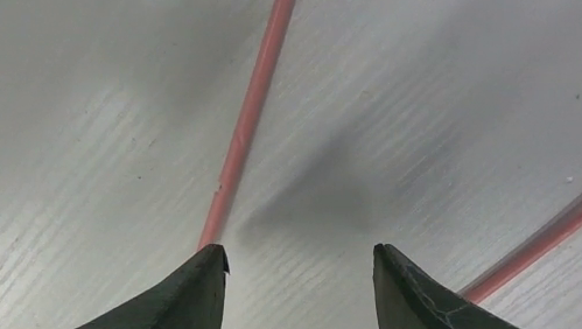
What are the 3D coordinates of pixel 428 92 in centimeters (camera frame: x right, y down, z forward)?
(4.0, -2.1, 14.6)

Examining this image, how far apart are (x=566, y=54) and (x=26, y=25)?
15.6 centimetres

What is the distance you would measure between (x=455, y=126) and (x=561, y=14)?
4.0 centimetres

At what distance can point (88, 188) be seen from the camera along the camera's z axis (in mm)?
166

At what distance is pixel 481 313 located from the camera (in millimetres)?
91

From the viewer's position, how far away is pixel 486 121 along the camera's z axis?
0.147 m

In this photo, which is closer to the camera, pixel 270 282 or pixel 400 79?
pixel 400 79

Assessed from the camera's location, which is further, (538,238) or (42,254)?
(42,254)

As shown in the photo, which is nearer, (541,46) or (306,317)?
(541,46)

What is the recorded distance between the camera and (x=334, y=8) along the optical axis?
0.143m

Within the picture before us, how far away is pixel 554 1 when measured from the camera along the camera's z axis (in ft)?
0.447

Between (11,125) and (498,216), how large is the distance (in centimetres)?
15.6

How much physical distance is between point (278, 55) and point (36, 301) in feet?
0.409

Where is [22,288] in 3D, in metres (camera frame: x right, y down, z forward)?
(-0.096, 0.045, 0.180)

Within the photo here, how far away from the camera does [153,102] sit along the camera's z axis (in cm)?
15.6

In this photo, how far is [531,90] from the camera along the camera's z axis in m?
0.143

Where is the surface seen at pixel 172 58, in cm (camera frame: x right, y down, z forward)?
(-3.5, -3.1, 15.1)

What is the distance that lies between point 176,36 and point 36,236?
0.280ft

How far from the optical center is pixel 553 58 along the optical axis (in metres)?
0.140

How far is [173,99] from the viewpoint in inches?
6.09

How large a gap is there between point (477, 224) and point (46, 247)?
145 millimetres
